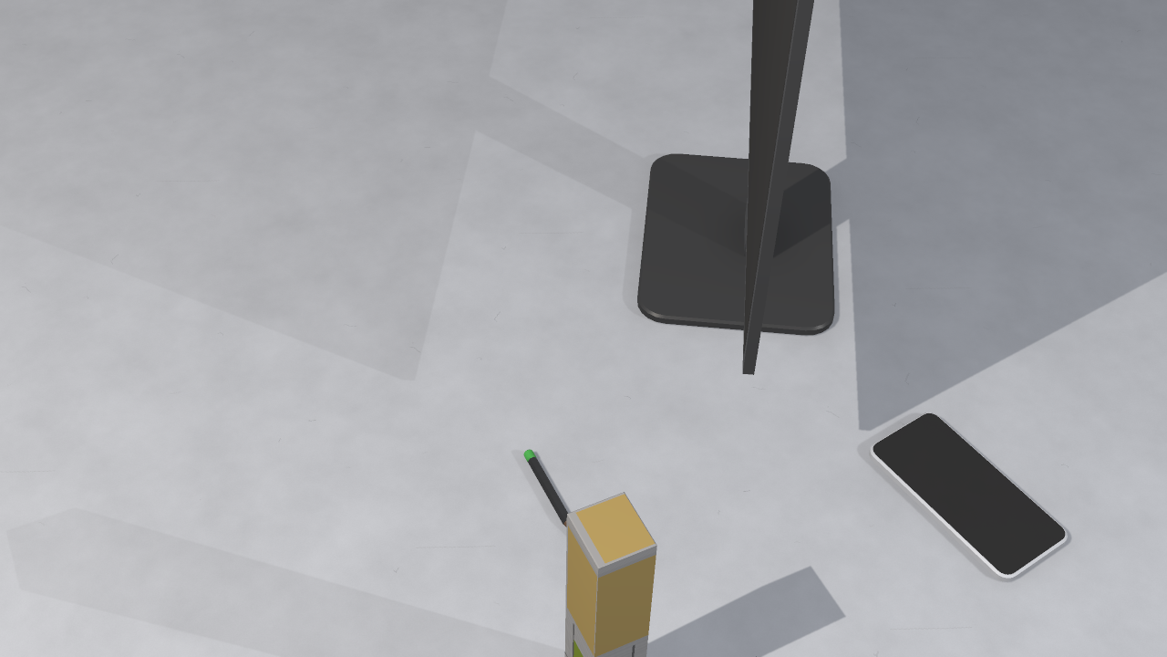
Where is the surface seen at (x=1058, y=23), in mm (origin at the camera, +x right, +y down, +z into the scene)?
(515, -331, 1507)

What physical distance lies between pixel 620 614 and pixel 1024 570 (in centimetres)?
35.4

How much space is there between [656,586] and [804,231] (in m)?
0.40

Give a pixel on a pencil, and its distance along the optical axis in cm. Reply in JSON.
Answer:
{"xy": [546, 485], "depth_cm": 106.1}

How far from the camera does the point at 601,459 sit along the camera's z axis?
3.571 feet

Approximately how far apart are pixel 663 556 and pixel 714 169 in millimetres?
435

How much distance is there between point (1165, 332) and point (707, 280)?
395mm

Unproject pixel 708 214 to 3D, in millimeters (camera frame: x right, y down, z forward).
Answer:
(115, -104, 1271)

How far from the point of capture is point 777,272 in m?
1.22

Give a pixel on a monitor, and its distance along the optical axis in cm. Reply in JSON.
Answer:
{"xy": [715, 206], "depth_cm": 127.9}

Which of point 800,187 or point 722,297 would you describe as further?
point 800,187

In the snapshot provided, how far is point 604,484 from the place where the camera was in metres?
1.07

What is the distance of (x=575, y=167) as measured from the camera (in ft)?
4.36

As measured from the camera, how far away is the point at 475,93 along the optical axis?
140.5cm

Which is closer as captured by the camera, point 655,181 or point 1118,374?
point 1118,374

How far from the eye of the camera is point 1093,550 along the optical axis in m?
1.04

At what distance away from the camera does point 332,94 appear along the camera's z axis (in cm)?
140.0

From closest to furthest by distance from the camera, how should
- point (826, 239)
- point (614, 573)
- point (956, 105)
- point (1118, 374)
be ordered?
point (614, 573) → point (1118, 374) → point (826, 239) → point (956, 105)

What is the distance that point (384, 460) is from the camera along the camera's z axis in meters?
1.08
